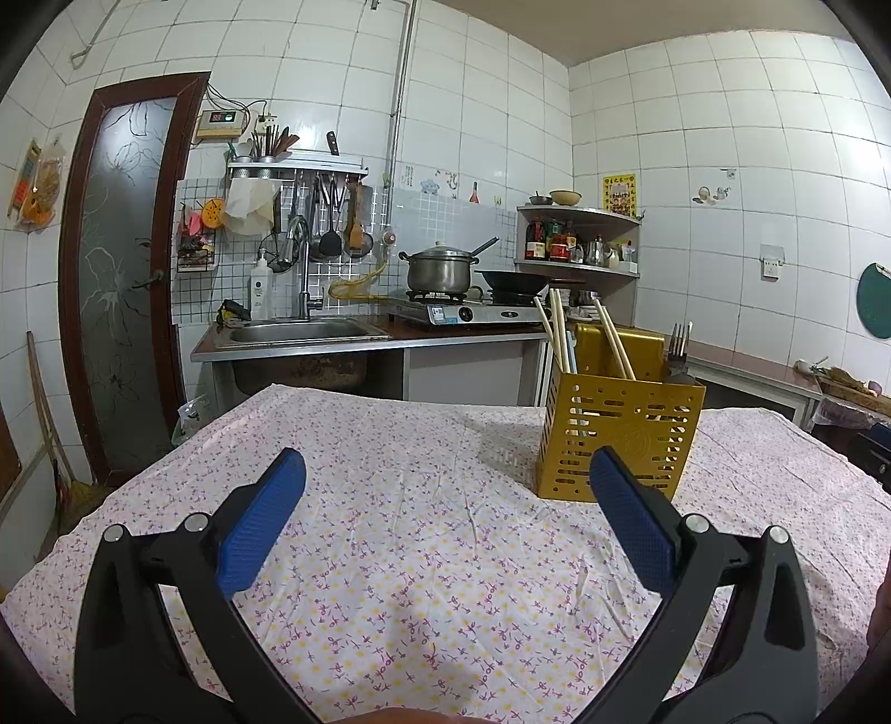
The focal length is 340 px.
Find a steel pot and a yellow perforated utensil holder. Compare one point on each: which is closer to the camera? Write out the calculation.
Steel pot: at (437, 270), depth: about 123.5 cm
Yellow perforated utensil holder: at (647, 421), depth: about 27.2 cm
Compare the depths: 27.2 < 123.5
Closer: yellow perforated utensil holder
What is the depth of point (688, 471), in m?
0.335
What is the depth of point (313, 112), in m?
1.152
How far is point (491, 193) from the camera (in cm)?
174.1
